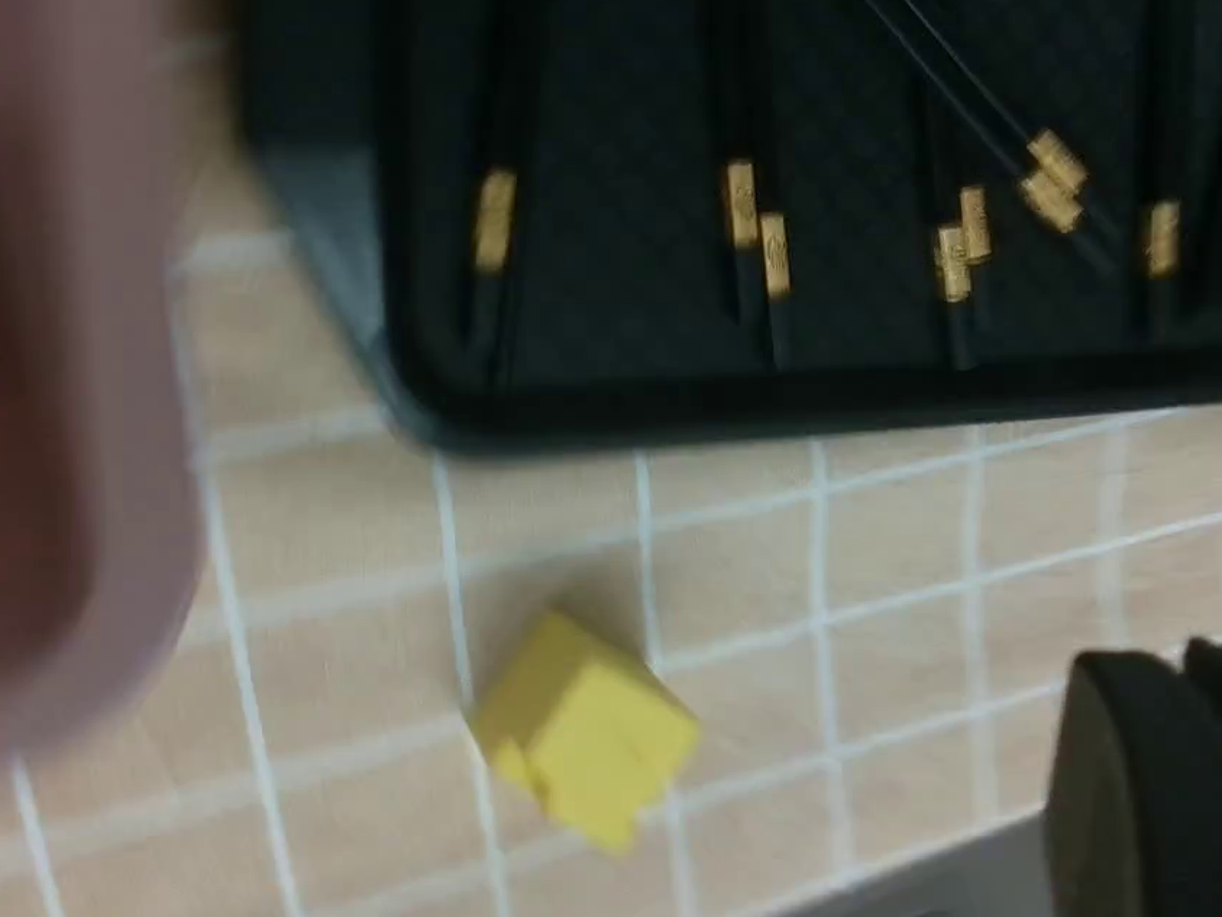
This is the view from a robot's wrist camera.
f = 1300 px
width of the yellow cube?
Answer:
0.048 m
